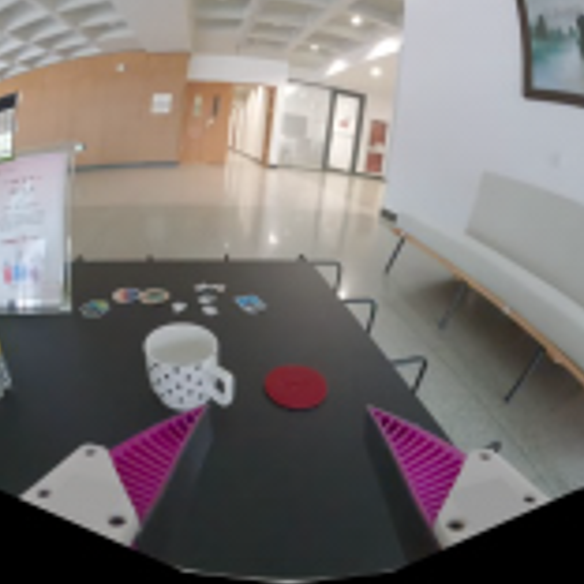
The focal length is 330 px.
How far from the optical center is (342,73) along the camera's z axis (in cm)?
599.8

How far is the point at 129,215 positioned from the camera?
8.958 feet

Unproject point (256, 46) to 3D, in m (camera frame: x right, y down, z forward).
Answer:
(-0.759, -5.322, 5.601)

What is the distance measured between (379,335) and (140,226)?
6.798 ft

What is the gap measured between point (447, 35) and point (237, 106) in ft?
18.898

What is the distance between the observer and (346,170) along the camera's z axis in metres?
7.407

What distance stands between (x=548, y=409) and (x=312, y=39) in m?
6.975

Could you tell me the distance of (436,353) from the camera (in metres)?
1.236

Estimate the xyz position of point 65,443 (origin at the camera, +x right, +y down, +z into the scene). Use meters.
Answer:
(-0.263, 0.178, 0.279)

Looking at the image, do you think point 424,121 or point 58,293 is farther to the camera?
point 424,121

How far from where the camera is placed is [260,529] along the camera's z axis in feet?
0.813

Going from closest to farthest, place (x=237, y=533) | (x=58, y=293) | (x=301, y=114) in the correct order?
(x=237, y=533)
(x=58, y=293)
(x=301, y=114)

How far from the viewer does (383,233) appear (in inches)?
119.20

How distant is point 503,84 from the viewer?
1.661 meters

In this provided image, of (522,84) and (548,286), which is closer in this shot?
(548,286)

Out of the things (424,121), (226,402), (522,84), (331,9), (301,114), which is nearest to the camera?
(226,402)

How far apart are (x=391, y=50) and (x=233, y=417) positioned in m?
5.654

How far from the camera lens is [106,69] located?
16.776 feet

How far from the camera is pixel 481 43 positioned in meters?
1.709

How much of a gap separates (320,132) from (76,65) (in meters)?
6.178

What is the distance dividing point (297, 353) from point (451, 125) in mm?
2817

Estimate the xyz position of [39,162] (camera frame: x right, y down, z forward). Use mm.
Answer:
(-501, -254, 460)

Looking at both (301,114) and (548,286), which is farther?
(301,114)
